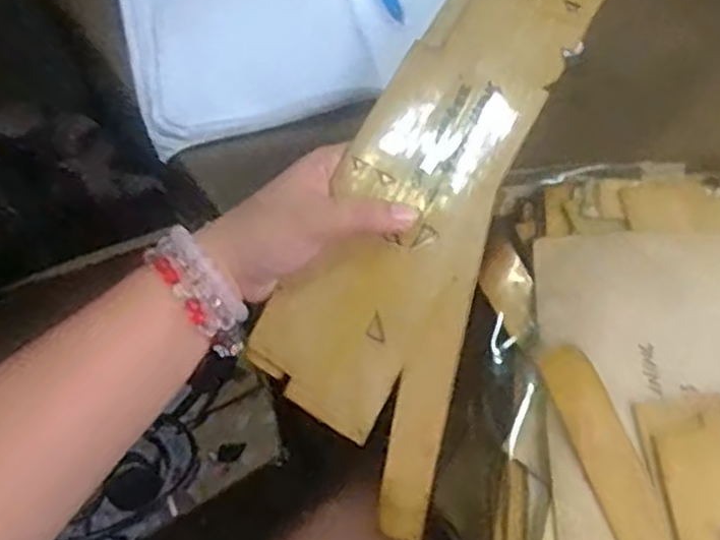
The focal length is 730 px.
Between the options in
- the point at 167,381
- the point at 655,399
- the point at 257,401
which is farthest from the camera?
the point at 257,401

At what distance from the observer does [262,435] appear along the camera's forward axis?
1.122 meters

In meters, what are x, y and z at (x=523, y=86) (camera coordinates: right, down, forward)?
(0.087, -0.097, 0.374)

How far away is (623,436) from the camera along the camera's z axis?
13.29 inches

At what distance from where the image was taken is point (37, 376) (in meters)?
0.356

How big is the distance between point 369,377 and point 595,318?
0.121 meters

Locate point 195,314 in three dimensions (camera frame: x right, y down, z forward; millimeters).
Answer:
(-80, 21, 389)

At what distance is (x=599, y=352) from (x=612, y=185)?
0.105 m

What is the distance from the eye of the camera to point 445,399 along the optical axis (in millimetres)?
372

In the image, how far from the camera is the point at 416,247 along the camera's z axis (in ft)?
1.244

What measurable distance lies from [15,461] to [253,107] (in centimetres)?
24.0

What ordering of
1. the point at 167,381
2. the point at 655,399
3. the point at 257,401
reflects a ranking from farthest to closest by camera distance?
1. the point at 257,401
2. the point at 167,381
3. the point at 655,399

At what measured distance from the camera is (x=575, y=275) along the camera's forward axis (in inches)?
15.24

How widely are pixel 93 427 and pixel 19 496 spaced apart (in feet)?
0.125

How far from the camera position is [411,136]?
0.390 meters

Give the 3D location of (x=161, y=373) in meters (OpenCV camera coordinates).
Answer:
(-0.096, 0.050, 0.389)

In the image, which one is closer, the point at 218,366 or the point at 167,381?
the point at 167,381

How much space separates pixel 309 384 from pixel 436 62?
0.185m

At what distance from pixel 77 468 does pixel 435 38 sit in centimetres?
27.8

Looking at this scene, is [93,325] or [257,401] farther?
[257,401]

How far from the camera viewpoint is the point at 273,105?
48.2 cm

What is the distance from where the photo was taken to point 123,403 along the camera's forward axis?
1.240ft
